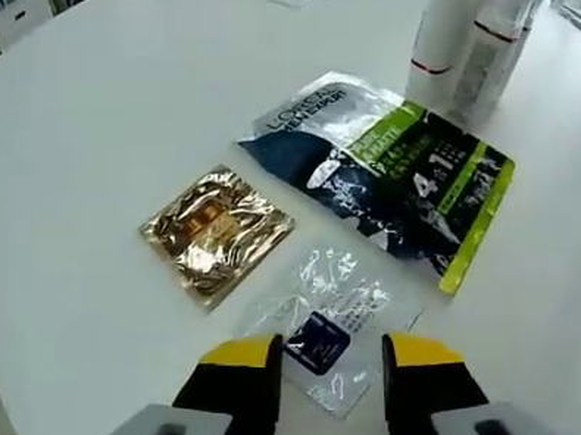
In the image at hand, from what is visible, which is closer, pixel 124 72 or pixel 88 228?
pixel 88 228

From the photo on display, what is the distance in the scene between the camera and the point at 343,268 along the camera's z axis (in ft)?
0.481

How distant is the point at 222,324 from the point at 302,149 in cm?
10.8

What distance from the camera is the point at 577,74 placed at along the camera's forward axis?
286 millimetres

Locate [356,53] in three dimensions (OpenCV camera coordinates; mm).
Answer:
(59, -152, 256)

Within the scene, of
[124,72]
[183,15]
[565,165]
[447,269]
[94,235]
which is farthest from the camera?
[183,15]

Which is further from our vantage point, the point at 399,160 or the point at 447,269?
the point at 399,160

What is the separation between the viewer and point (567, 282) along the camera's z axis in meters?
0.130

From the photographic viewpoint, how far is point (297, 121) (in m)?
0.196

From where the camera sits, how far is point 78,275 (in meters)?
0.145

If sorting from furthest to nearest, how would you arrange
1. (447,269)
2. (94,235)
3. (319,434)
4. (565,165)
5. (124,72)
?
(124,72) > (565,165) > (94,235) > (447,269) > (319,434)

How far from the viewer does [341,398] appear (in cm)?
11.4

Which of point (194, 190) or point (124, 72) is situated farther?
point (124, 72)

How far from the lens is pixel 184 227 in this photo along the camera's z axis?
15.9cm

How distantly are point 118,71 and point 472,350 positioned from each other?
36.4cm

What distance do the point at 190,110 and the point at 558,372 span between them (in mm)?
291

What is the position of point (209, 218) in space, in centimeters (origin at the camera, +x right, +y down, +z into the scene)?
(-4.3, 0.1, 16.1)

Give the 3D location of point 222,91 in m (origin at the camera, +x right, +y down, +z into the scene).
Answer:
(-0.055, -0.096, 0.224)

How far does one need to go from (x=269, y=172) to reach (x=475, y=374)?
0.152 meters

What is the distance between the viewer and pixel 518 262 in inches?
5.56

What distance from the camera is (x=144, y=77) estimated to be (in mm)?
246

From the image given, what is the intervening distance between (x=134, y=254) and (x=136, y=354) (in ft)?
0.174

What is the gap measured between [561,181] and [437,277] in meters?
0.152
